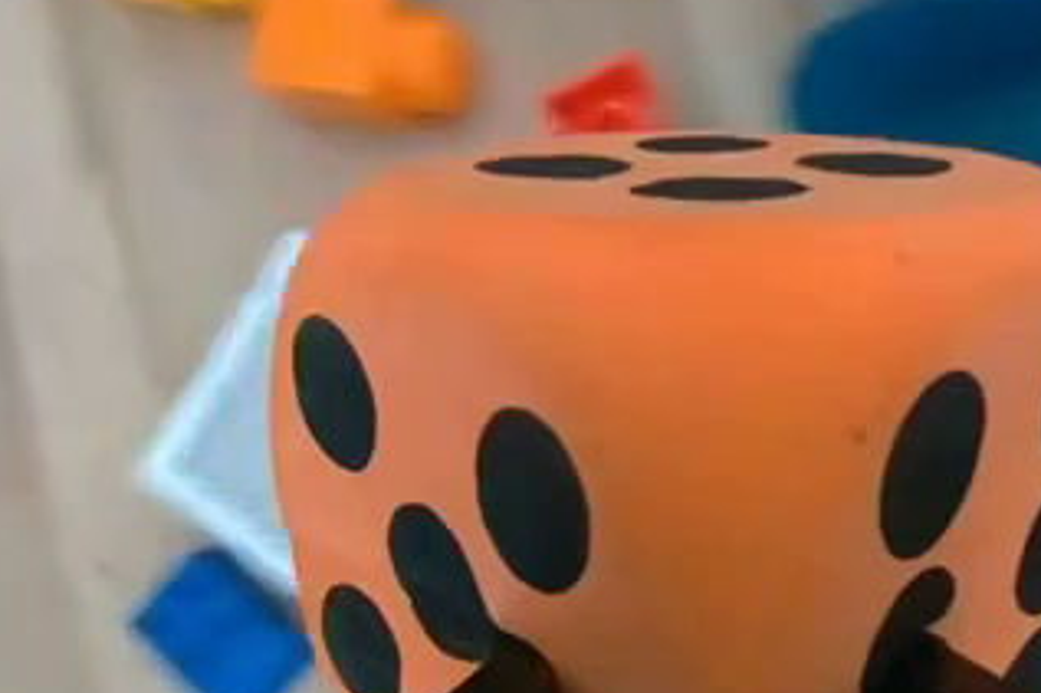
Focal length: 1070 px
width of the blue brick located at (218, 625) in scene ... 0.049 m
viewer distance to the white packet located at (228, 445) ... 0.314 m
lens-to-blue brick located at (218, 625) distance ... 0.316 m
